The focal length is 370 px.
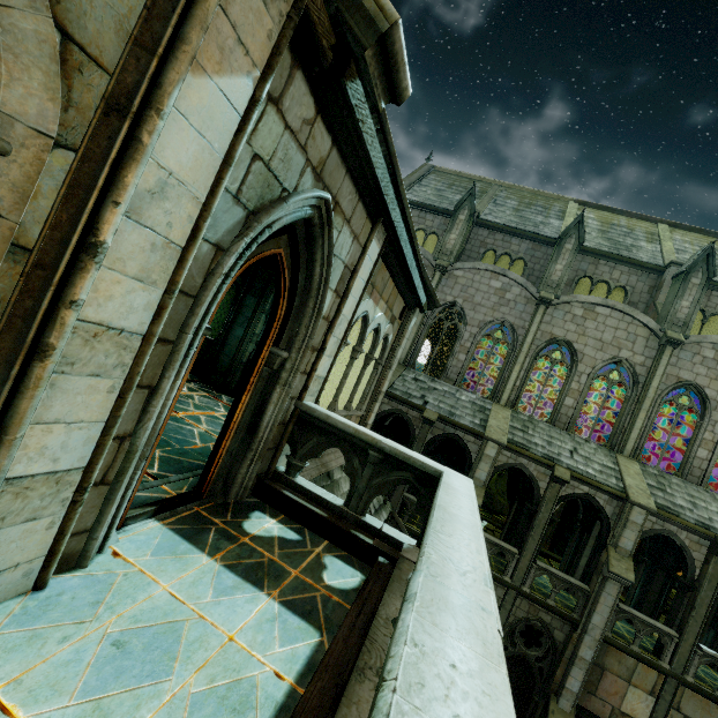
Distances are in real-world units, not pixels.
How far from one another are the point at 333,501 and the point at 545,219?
1084 inches

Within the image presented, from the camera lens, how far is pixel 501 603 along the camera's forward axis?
52.3 ft

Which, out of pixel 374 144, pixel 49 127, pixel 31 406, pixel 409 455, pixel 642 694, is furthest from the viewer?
pixel 642 694

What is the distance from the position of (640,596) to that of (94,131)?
2410 centimetres

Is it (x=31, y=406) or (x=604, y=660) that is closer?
(x=31, y=406)

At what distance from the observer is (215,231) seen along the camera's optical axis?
249cm

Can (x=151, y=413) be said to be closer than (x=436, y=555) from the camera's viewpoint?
No

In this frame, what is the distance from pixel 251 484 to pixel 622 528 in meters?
17.0

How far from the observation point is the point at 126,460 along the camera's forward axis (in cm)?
251

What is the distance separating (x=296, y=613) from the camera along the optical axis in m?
2.94

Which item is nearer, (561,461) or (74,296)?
(74,296)

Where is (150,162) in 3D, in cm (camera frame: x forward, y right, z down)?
(187, -106, -100)

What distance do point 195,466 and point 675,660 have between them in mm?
19811

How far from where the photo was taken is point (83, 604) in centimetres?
226

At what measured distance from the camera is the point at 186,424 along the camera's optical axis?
6.64 meters

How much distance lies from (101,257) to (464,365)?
20237 mm

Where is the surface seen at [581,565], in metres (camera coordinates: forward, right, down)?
(17.59, 10.57, 9.79)

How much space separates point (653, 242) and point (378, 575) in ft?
97.8

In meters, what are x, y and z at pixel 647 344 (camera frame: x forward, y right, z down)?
(18.54, 14.51, -0.73)

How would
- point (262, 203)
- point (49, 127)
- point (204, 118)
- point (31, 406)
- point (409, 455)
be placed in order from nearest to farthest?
point (49, 127), point (31, 406), point (204, 118), point (262, 203), point (409, 455)

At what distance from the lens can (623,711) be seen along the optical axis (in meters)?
14.4

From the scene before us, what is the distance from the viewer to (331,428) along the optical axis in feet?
15.3

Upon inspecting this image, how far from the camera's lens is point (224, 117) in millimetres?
2159
